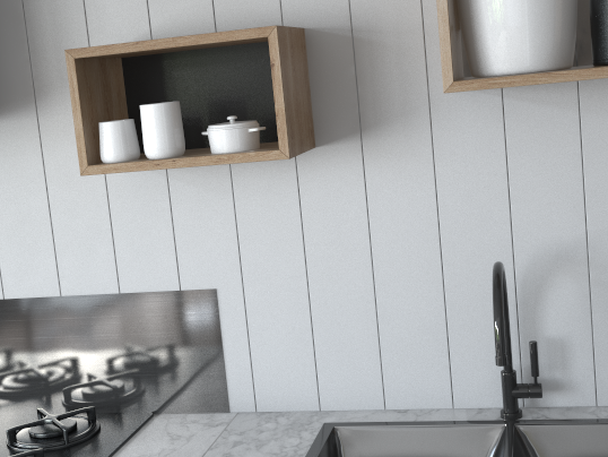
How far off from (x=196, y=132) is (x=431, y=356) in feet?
2.38

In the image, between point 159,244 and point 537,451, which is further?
point 159,244

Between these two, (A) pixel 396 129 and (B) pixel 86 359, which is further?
(B) pixel 86 359

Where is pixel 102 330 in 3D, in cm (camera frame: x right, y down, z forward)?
(-48, 24, 239)

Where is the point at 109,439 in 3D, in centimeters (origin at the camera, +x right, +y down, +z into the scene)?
(-43, 47, 224)

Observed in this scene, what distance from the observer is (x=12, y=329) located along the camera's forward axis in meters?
2.44

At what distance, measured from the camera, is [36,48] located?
2305 millimetres

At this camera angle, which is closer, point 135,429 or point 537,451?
point 537,451

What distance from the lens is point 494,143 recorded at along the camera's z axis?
2113mm

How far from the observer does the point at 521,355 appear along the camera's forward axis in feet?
7.15

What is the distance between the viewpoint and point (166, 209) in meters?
2.30

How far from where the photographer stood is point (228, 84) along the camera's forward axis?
7.27 ft

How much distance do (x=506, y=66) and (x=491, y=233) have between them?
1.43ft

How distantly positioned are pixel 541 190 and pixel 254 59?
0.68 m

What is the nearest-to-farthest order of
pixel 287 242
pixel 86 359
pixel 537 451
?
pixel 537 451 → pixel 287 242 → pixel 86 359

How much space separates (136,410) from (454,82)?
44.7 inches

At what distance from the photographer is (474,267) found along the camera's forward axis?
2168 millimetres

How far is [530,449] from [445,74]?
0.81 m

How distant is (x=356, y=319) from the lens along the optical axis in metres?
2.25

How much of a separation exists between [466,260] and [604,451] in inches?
18.9

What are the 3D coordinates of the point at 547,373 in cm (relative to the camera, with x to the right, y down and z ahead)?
(53, 31, 217)

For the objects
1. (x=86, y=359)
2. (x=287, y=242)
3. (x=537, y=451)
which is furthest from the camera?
(x=86, y=359)

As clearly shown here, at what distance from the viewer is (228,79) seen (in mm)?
2213
